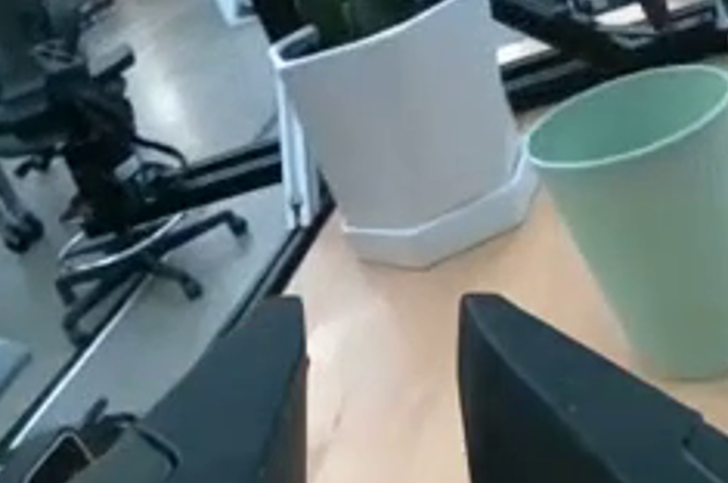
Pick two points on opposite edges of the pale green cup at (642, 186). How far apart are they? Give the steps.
Actual size ≈ 12.1 cm
Edge pixels: (624, 78), (675, 378)
Size in pixels = √((675 − 624)² + (378 − 78)²) = 304 px
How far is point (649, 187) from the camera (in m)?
0.351
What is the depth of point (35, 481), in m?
0.448
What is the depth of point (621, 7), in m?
0.797
